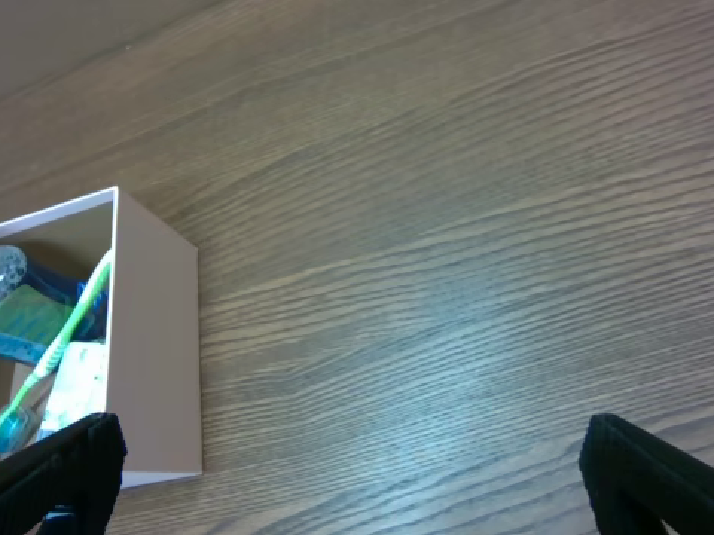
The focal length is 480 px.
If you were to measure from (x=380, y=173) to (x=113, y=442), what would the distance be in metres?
0.337

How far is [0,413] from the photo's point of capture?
0.379 metres

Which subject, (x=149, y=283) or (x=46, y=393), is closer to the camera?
(x=149, y=283)

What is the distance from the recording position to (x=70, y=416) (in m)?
0.352

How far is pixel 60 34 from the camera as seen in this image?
541mm

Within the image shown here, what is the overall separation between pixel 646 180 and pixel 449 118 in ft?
0.511

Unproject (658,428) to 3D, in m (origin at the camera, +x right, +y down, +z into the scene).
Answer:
(0.176, 0.094, 0.284)

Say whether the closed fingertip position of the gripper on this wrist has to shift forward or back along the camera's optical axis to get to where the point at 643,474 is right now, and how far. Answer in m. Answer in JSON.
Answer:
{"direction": "back", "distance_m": 0.019}

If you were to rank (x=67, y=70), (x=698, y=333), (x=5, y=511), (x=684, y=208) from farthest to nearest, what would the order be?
(x=67, y=70) → (x=684, y=208) → (x=698, y=333) → (x=5, y=511)

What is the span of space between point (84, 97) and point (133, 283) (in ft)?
1.181

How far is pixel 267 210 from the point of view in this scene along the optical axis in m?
0.418

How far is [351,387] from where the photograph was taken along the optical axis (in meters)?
0.339

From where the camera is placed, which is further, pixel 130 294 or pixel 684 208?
pixel 684 208

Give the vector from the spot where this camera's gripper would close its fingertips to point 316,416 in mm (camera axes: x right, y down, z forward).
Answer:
(-26, 70, 242)

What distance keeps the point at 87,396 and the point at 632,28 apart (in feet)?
1.704

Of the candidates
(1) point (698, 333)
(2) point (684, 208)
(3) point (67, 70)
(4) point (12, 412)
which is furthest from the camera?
(3) point (67, 70)

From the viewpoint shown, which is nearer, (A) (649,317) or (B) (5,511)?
(B) (5,511)

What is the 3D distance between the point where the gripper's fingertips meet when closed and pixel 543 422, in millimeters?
244

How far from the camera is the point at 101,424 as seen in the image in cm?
8.9

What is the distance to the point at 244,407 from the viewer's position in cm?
35.2

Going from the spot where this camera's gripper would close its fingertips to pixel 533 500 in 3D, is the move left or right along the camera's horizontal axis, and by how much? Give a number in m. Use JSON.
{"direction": "right", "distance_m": 0.106}

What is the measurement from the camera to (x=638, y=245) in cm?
32.8

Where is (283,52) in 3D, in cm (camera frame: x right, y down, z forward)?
(-7.6, -22.1, 49.2)

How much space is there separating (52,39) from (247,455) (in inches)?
20.68

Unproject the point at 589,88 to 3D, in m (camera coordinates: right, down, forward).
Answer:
(0.185, -0.142, 0.385)

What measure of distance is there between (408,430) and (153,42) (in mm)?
521

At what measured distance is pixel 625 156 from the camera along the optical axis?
355 mm
